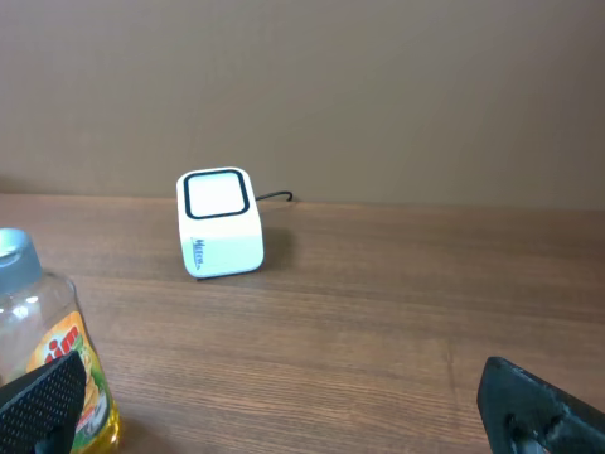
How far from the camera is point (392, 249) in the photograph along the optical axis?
0.505 metres

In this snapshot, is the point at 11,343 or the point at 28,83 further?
the point at 28,83

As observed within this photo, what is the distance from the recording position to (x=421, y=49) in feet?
1.696

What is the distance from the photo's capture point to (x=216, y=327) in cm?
38.1

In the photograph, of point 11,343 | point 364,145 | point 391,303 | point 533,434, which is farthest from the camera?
point 364,145

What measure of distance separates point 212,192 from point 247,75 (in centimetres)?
19.0

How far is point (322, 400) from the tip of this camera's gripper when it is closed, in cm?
23.3

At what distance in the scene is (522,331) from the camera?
1.221 ft

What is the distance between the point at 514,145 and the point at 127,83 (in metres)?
0.551

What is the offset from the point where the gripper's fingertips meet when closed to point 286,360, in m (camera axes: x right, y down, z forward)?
(-0.009, 0.077, 0.249)

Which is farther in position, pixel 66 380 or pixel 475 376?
pixel 475 376

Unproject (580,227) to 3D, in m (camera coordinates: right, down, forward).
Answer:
(0.359, 0.001, 0.543)

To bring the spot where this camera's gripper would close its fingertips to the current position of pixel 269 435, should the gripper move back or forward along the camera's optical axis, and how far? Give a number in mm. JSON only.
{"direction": "forward", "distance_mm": 186}

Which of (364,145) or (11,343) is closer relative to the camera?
(11,343)

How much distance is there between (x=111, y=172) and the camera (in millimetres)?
661

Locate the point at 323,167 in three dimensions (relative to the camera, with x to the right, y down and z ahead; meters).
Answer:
(0.030, -0.089, 0.608)

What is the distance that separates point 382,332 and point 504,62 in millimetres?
373

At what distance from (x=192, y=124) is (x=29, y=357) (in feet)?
1.491

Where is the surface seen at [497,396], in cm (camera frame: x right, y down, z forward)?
(4.2, 3.6, 8.9)

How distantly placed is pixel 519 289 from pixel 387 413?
0.719 feet

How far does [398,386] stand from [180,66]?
0.494 metres

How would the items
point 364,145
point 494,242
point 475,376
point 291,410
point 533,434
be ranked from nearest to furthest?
point 533,434 < point 291,410 < point 475,376 < point 494,242 < point 364,145

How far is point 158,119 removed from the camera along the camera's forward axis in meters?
0.607

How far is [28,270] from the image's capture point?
0.203 metres

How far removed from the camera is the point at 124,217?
1.967 ft

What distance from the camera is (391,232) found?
542 millimetres

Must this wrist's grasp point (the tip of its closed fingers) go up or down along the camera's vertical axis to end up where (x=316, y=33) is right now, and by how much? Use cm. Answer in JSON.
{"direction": "up", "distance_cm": 28.3}
